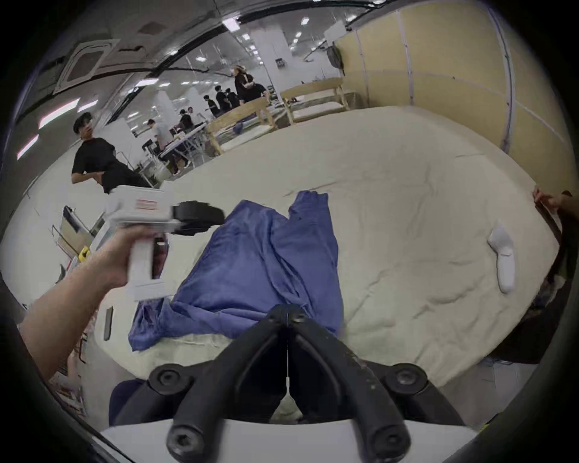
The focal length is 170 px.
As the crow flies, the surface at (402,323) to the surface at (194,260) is 45 centimetres.
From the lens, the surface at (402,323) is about 17 centimetres away.
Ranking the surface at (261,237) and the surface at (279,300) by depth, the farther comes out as the surface at (261,237).
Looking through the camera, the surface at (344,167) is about 43 centimetres away.
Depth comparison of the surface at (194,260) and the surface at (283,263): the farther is the surface at (194,260).
